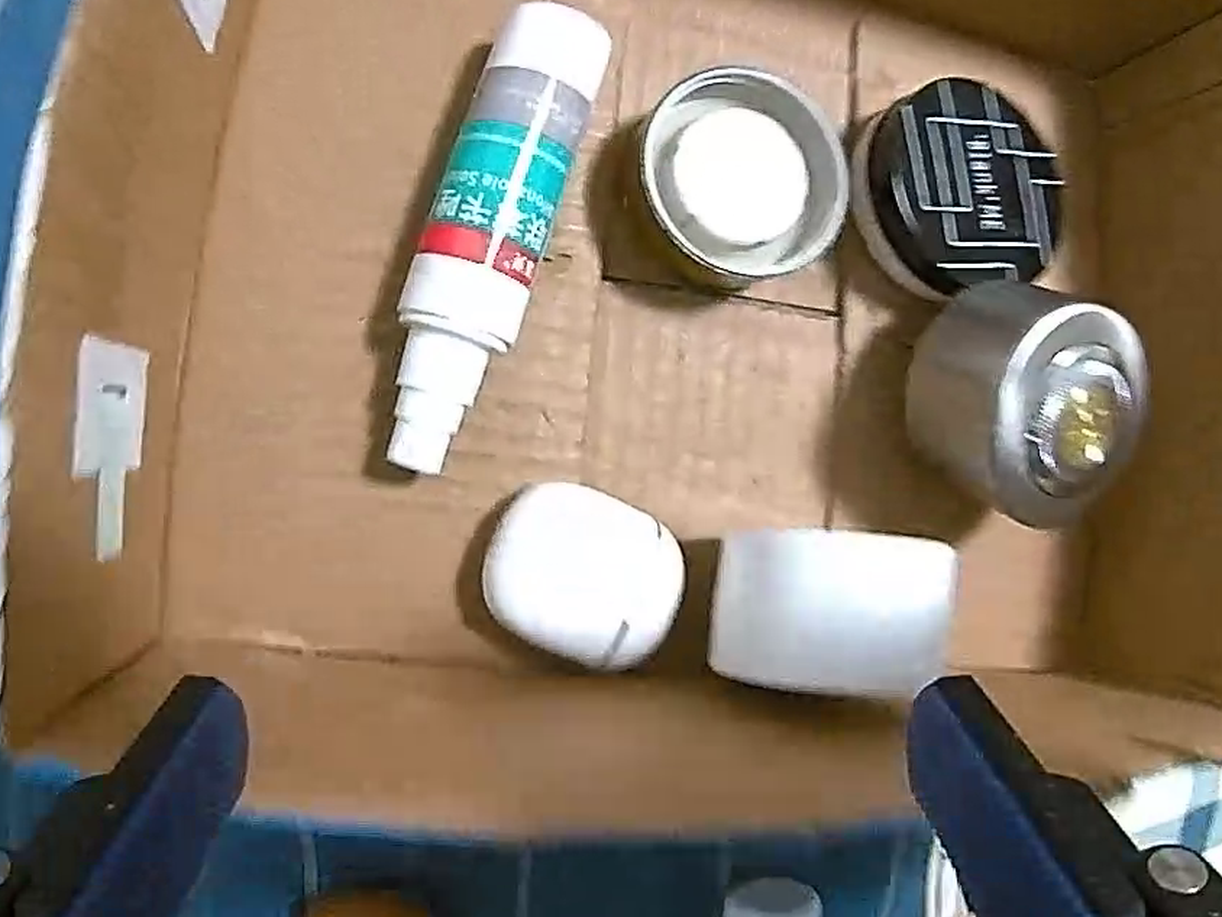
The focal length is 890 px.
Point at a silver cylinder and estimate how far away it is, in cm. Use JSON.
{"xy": [1022, 399], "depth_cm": 22.0}
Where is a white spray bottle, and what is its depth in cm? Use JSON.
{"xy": [488, 231], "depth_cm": 22.0}
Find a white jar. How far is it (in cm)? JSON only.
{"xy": [833, 606], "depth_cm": 21.1}
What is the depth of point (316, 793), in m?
0.146
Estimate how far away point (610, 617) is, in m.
0.234
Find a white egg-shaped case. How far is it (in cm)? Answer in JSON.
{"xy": [579, 578], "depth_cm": 23.4}
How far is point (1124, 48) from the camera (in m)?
0.271
